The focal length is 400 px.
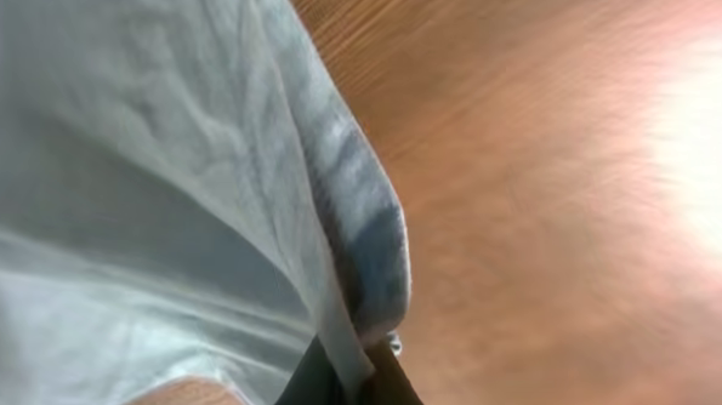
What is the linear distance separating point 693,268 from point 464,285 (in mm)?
87

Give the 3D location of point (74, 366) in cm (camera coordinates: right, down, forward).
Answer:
(-18.5, 10.6, 24.6)

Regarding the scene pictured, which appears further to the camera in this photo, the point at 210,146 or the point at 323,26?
the point at 210,146

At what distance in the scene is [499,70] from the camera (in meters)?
0.14

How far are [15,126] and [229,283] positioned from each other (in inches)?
5.16

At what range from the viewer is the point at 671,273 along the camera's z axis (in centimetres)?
16.1

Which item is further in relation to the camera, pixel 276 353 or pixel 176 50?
pixel 276 353

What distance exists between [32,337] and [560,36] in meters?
0.33

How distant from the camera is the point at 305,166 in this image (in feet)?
0.54

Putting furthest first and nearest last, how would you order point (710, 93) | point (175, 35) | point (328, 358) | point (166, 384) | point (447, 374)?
1. point (166, 384)
2. point (447, 374)
3. point (175, 35)
4. point (710, 93)
5. point (328, 358)

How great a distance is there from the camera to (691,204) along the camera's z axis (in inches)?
5.85

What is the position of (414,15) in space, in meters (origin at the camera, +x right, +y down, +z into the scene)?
(0.019, -0.066, 0.139)

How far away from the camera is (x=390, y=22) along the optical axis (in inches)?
5.56

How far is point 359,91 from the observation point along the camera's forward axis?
0.501ft

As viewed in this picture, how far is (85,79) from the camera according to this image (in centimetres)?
16.9

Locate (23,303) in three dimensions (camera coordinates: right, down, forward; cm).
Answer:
(-20.8, 6.3, 23.4)

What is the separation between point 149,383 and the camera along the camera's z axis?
24.5 centimetres

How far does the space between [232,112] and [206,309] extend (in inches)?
4.31

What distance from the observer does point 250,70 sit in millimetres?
154

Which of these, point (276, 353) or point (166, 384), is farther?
point (166, 384)

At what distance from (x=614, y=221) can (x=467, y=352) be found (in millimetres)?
89

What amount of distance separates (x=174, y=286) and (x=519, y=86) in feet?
0.62

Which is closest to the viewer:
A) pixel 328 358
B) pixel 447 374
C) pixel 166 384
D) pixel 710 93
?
pixel 328 358
